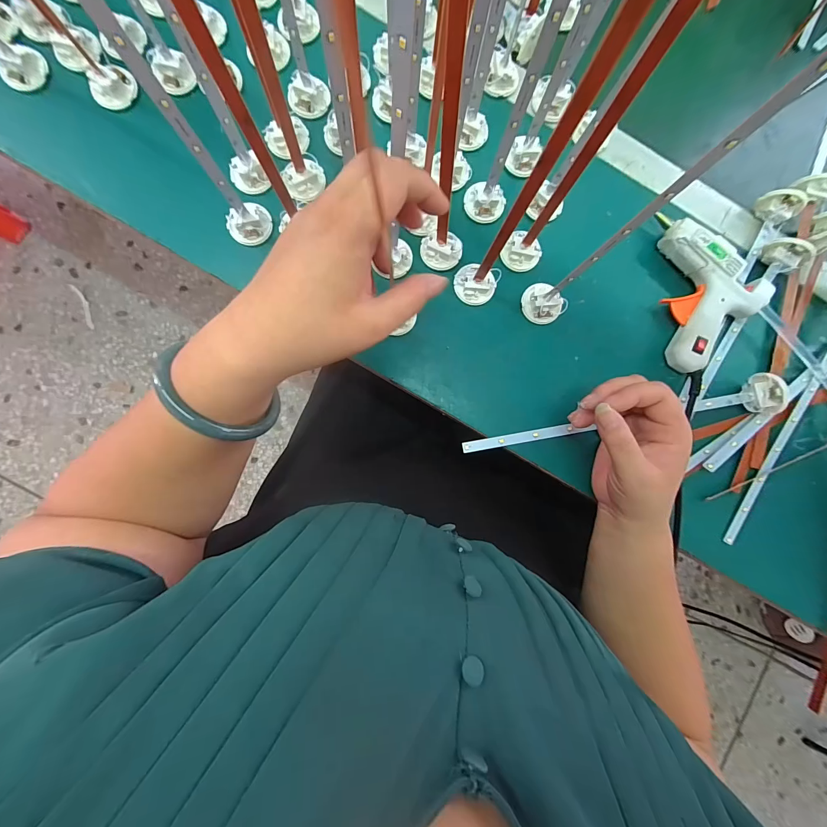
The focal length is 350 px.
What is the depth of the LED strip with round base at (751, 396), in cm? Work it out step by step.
Opposite edges: (463, 443), (789, 400)
Physical size ≈ 30.8 cm
Apparent size = sqrt((789 - 463)^2 + (443 - 400)^2) = 329 px
Distance from the camera = focal length * physical size / apparent size = 350 * 30.8 / 329 = 32.8 cm
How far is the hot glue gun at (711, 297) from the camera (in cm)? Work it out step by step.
Opposite edges: (760, 279), (673, 370)
Physical size ≈ 12.0 cm
Apparent size = sqrt((760 - 673)^2 + (370 - 279)^2) = 126 px
Distance from the camera = focal length * physical size / apparent size = 350 * 12.0 / 126 = 33.3 cm
